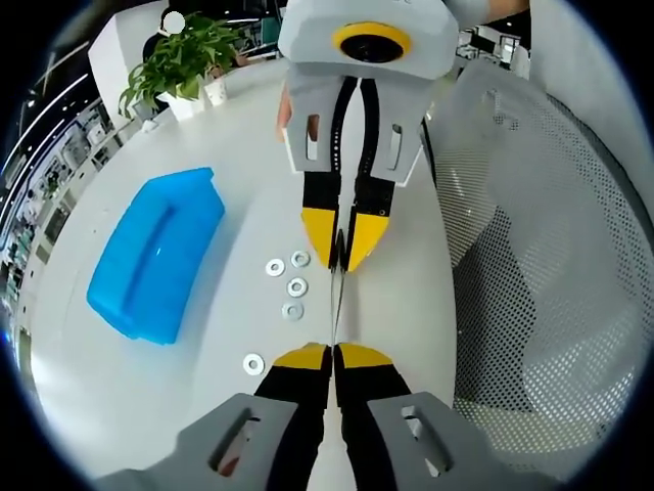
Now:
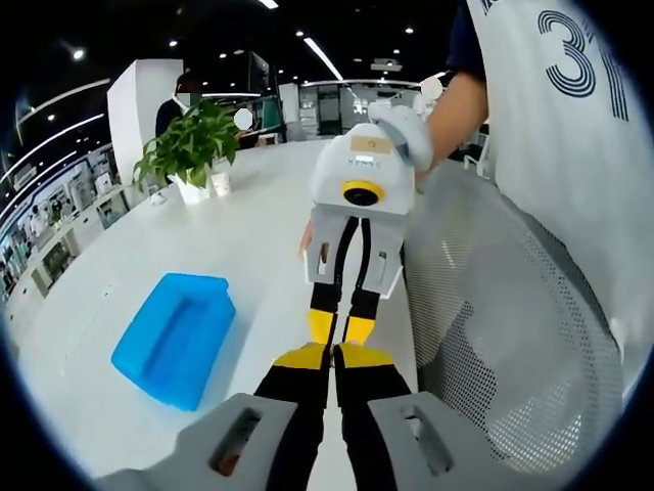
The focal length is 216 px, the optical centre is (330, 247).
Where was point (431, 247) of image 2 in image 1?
[458, 143]
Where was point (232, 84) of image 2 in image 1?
[226, 12]
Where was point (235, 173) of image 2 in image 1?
[231, 84]
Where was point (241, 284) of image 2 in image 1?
[230, 183]
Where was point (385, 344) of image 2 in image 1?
[408, 245]
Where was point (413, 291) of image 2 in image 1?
[436, 190]
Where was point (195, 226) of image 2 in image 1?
[186, 137]
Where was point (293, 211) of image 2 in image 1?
hidden
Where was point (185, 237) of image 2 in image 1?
[175, 150]
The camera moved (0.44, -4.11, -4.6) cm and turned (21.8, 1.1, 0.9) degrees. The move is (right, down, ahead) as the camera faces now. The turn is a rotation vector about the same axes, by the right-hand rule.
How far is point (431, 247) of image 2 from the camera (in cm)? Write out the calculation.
Match in image 1: (458, 143)
Lens distortion: too large to triangulate
Depth by eye ≈ 29.1 cm
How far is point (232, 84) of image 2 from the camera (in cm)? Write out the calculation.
Match in image 1: (226, 12)
Lens distortion: too large to triangulate
Depth by eye ≈ 373.7 cm
